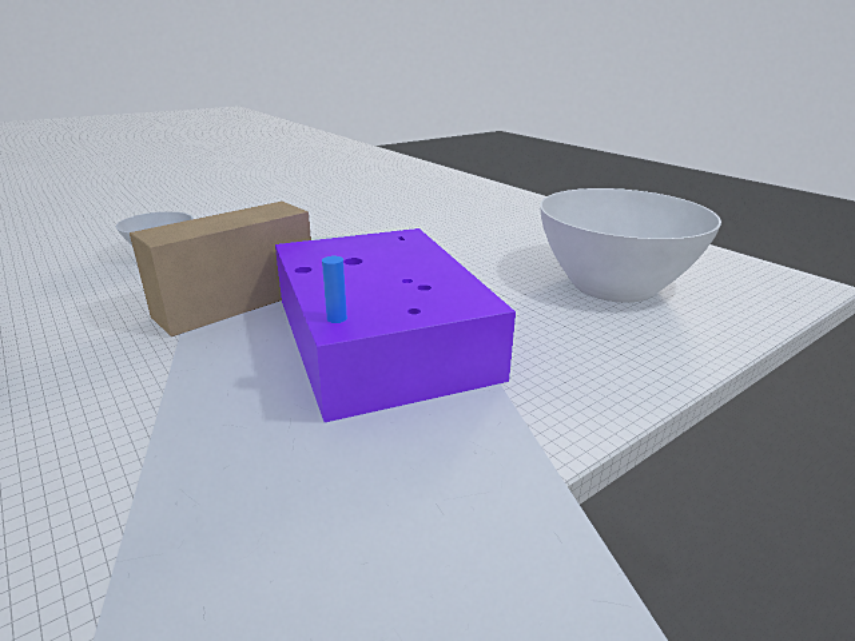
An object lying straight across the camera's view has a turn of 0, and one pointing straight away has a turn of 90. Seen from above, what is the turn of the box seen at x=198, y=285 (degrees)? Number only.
44

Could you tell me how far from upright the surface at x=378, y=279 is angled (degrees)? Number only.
90

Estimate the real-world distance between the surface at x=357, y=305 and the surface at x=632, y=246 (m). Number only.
0.254

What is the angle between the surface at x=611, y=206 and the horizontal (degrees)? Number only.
71

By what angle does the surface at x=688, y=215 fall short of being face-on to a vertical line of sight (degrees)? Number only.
75

